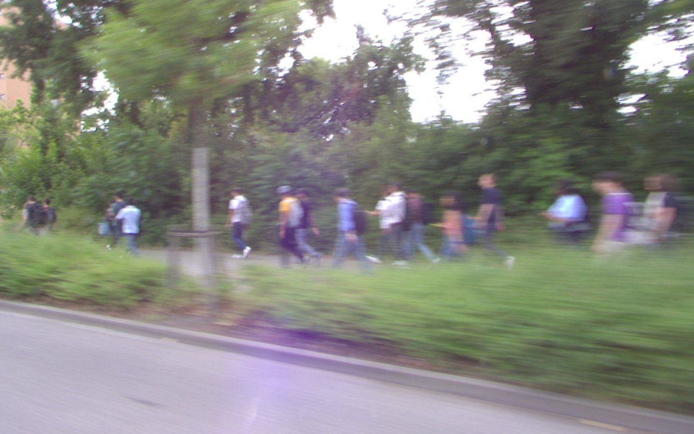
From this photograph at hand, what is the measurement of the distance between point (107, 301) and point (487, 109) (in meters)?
10.5

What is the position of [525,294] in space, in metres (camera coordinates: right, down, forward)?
(1.55, 0.65, 4.31)

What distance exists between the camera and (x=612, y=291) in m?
4.35

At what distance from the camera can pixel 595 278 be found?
170 inches

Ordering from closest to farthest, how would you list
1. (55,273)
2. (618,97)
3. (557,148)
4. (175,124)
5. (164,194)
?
1. (55,273)
2. (557,148)
3. (618,97)
4. (164,194)
5. (175,124)

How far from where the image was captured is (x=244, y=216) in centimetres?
1153

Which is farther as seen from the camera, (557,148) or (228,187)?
(228,187)

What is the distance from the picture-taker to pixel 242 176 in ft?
44.4

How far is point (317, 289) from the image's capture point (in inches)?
211

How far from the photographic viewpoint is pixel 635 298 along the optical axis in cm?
377

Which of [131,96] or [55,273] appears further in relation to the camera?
[55,273]

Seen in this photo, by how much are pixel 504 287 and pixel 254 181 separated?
10473mm

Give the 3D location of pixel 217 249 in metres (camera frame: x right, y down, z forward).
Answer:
(-1.86, 0.44, 6.67)

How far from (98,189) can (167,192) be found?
3.33m

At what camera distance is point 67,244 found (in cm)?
798

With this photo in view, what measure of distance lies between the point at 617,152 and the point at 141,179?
41.8ft

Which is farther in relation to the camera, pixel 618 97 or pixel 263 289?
pixel 618 97

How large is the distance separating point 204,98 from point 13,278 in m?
4.34

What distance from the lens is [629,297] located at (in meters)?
4.19

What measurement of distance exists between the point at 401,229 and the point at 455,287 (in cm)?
433

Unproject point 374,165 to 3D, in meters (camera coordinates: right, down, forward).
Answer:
(0.70, -1.33, 12.86)

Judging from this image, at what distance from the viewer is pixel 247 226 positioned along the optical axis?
11889 mm

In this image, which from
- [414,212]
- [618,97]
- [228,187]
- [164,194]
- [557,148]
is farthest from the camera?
[164,194]
